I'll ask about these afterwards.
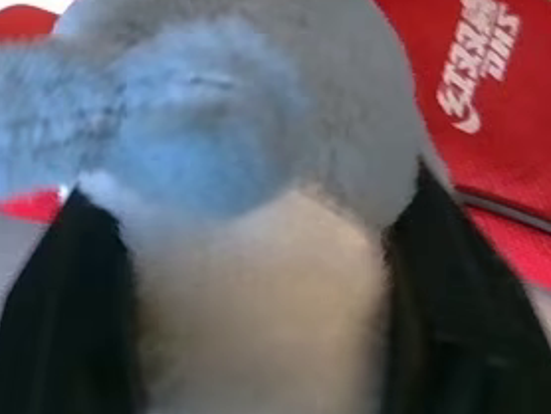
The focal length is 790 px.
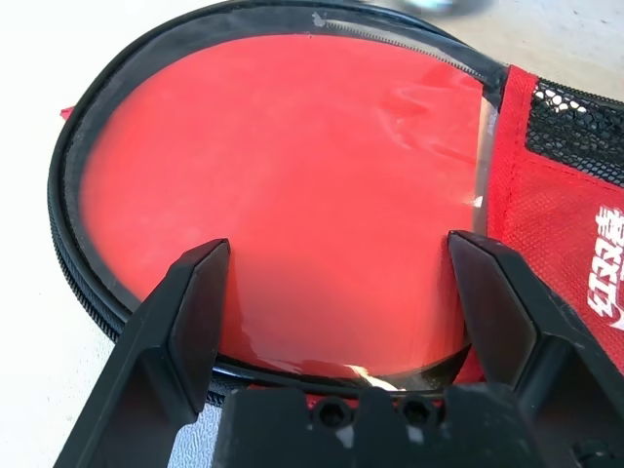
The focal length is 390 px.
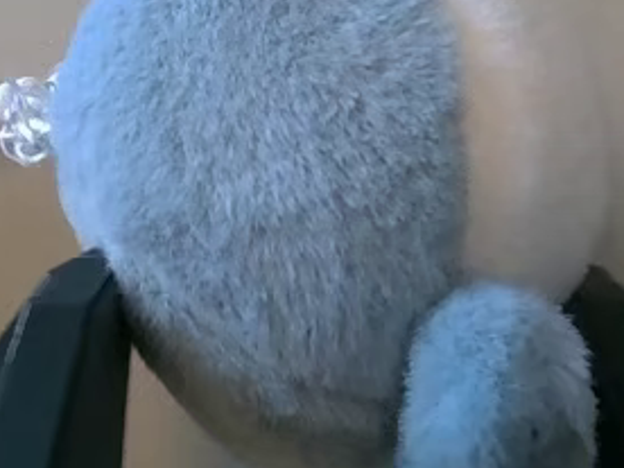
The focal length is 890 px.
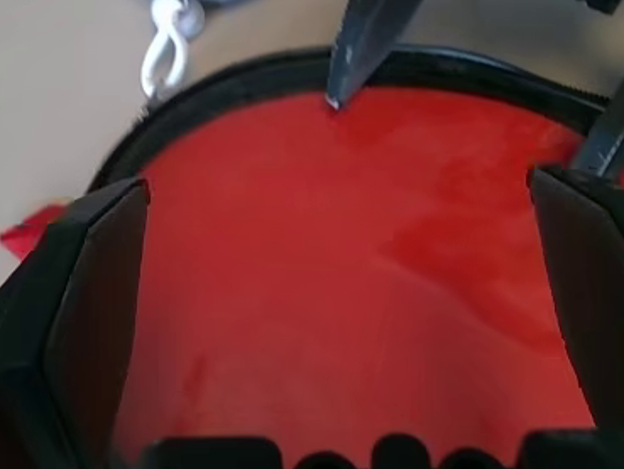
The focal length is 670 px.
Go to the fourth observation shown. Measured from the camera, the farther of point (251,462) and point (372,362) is point (372,362).
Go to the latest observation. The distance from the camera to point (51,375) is 7.9 cm.
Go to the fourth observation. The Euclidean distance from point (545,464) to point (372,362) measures 12.2 cm.
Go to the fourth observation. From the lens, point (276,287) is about 20.1 cm away.
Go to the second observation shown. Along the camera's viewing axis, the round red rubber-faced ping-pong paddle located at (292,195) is 13.8 cm out.
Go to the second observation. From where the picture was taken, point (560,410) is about 7.3 cm away.
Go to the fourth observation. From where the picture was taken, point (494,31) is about 27.3 cm away.
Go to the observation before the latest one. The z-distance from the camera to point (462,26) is 8.7 cm.
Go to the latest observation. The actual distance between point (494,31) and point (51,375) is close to 24.3 cm.
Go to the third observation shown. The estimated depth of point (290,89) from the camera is 9.0 cm.
